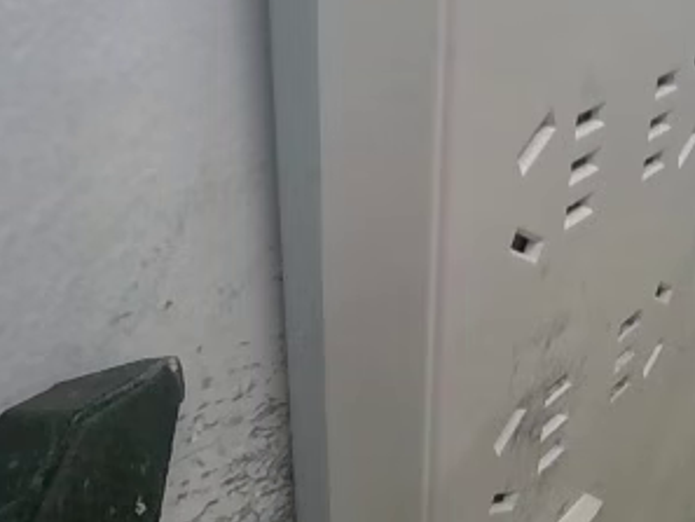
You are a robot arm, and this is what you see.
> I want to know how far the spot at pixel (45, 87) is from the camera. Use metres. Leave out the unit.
0.089
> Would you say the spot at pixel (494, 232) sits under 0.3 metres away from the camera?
yes
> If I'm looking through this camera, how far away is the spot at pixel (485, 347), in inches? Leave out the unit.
4.5
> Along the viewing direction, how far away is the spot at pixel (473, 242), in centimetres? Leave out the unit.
10.6
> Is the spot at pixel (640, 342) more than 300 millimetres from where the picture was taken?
no
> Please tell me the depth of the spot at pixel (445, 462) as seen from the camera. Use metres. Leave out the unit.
0.116
